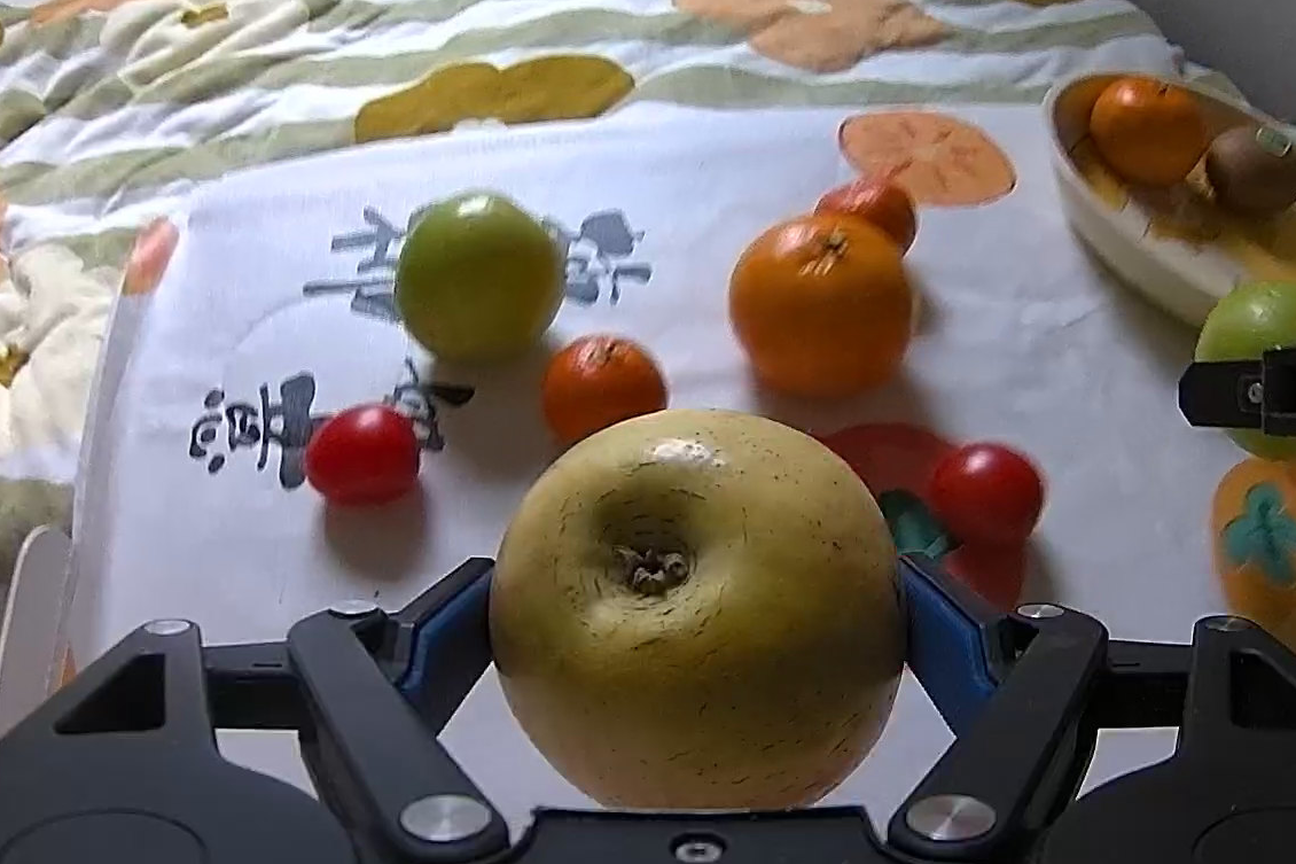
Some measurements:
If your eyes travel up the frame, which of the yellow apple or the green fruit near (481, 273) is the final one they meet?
the green fruit
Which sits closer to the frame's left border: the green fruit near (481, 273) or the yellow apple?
the green fruit
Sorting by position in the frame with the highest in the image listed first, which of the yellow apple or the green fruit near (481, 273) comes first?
the green fruit
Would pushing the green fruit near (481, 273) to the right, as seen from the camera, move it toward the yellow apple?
yes
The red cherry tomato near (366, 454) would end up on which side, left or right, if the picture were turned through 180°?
right
